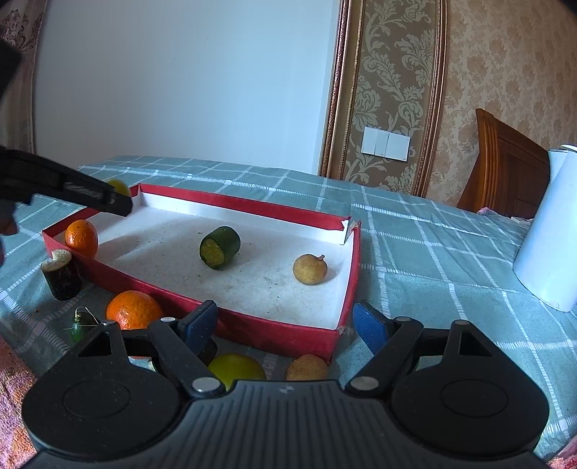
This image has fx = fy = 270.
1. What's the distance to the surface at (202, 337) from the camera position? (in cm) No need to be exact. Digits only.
11
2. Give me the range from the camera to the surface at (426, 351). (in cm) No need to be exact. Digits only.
8
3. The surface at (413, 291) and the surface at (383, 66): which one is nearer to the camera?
surface at (413, 291)
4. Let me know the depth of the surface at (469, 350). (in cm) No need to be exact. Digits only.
7
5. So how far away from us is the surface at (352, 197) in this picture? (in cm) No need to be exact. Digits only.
51
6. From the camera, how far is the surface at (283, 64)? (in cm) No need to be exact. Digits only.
74
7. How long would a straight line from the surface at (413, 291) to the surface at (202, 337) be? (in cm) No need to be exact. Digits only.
22
